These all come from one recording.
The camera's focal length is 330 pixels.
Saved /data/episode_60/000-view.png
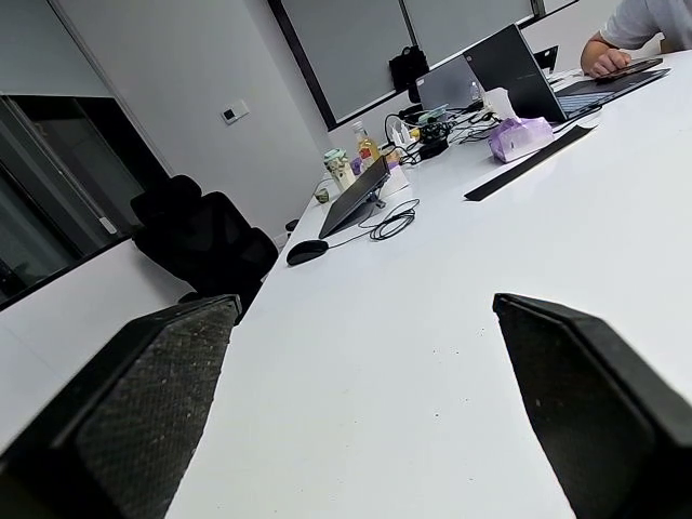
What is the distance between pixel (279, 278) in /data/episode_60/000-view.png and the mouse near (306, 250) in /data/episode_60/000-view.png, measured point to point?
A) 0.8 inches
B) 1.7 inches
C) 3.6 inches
C
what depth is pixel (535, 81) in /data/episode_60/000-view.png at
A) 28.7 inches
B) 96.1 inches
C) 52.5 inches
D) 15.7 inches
A
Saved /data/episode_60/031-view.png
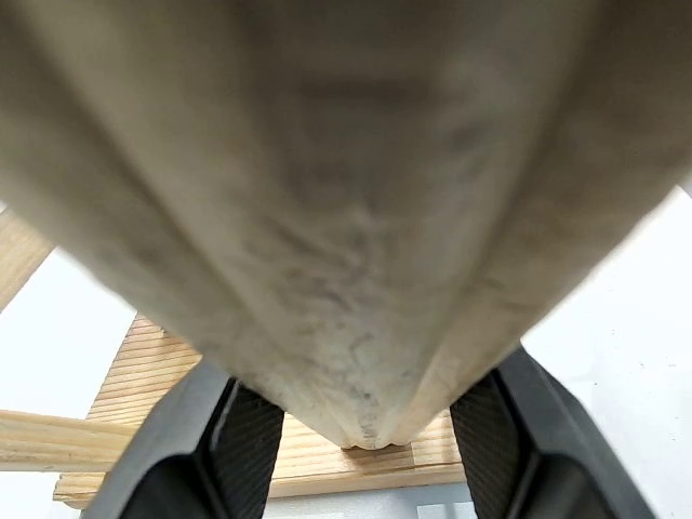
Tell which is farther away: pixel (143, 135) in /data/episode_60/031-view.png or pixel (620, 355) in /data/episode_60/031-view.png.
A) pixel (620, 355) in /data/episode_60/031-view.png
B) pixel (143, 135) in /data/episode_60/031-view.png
A
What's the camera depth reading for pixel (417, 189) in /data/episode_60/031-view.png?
1.4 inches
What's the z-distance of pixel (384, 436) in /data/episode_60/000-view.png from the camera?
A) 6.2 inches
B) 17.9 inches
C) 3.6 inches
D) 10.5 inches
D
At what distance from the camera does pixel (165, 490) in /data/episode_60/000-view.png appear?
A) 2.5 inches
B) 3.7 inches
A
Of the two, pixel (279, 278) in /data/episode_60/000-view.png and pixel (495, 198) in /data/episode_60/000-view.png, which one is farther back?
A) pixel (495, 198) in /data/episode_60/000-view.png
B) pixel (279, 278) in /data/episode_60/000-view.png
B
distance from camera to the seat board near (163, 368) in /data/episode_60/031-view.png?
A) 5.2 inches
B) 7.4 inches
B
